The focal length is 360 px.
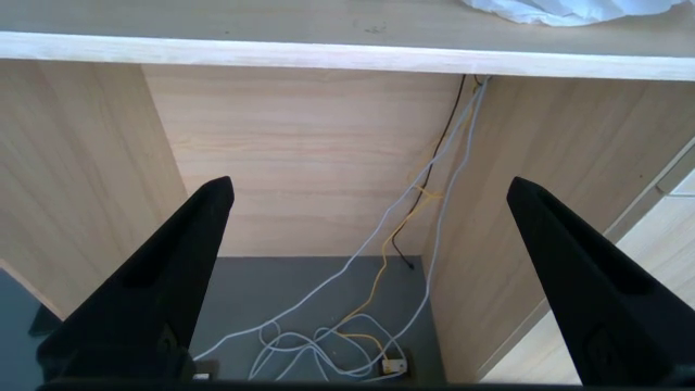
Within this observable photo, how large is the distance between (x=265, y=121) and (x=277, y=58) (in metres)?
0.677

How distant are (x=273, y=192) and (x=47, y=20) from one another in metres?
0.818

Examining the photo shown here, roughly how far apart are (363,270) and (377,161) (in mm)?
426

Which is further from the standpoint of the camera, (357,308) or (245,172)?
(357,308)

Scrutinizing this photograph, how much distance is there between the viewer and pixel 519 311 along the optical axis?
68.5 centimetres

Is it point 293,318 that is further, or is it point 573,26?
point 293,318

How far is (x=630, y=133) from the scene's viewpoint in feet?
1.477

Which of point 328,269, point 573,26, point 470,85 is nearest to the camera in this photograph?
point 573,26

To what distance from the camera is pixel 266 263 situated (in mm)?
1246

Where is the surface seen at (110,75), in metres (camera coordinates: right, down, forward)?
(-0.444, -0.241, 0.660)

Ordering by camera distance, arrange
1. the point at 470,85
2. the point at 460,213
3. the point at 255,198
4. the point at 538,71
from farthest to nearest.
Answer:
the point at 255,198 > the point at 460,213 > the point at 470,85 > the point at 538,71

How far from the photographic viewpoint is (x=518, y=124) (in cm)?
69.2

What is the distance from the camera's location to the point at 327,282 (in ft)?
3.968

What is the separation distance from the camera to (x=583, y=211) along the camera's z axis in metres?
0.520

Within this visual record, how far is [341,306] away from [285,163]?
494 millimetres

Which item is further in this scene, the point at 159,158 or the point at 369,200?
the point at 369,200

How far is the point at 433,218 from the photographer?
113.9 cm

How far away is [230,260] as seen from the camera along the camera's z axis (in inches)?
49.29

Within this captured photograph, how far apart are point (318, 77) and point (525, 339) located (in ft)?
2.218

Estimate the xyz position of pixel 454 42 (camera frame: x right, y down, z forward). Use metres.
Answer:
(0.069, -0.111, 0.247)

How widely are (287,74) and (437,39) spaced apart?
61.2 centimetres

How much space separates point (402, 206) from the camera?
1104 mm

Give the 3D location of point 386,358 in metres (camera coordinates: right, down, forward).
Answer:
(0.099, 0.445, 1.072)
